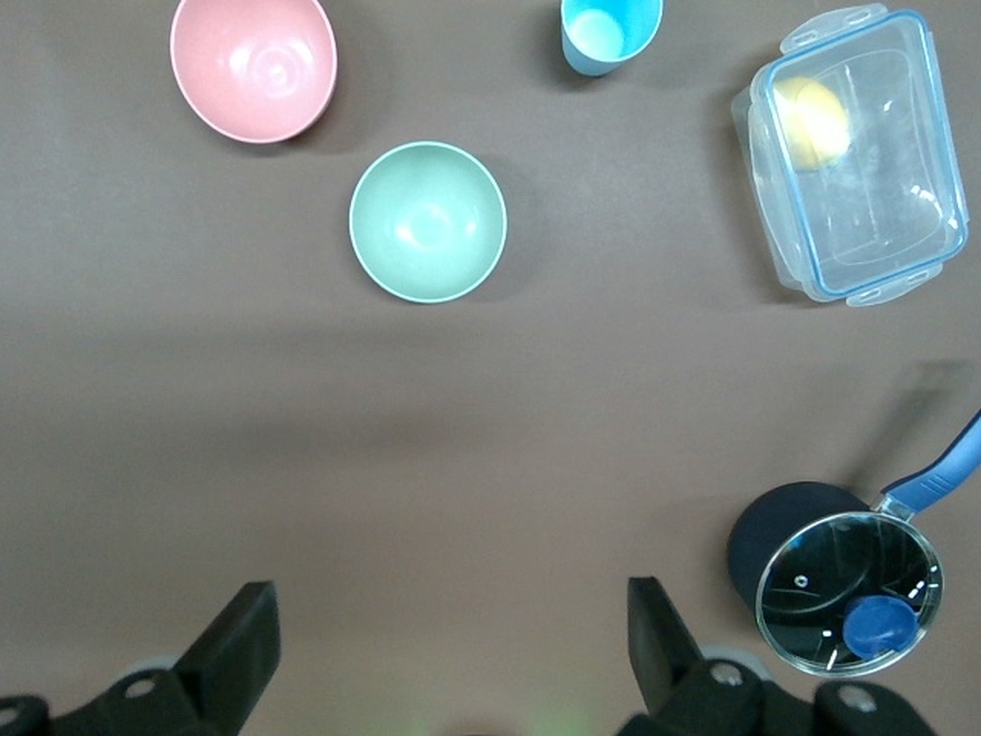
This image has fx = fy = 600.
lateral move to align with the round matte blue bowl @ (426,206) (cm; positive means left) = 4.7
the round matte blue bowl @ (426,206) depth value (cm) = 54.2
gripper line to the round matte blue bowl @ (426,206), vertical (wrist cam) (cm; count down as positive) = -16.5
